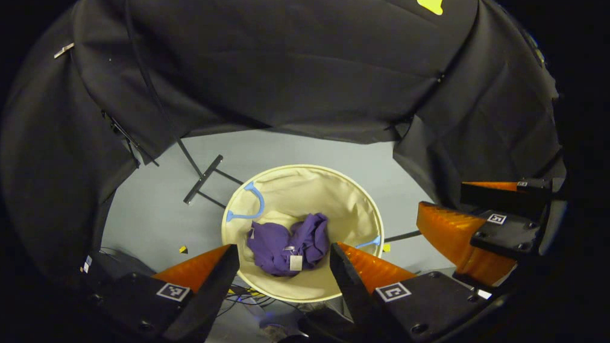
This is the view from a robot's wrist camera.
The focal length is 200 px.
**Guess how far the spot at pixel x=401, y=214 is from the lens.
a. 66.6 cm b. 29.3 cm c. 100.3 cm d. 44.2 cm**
c

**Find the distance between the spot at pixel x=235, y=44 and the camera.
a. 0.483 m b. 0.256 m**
a

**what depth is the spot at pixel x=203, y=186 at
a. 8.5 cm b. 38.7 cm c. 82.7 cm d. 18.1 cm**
c

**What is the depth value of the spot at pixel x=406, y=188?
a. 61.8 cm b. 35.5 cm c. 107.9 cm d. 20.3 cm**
c

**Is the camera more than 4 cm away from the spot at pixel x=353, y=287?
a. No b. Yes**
b

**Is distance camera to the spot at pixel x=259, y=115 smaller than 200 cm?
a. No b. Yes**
b

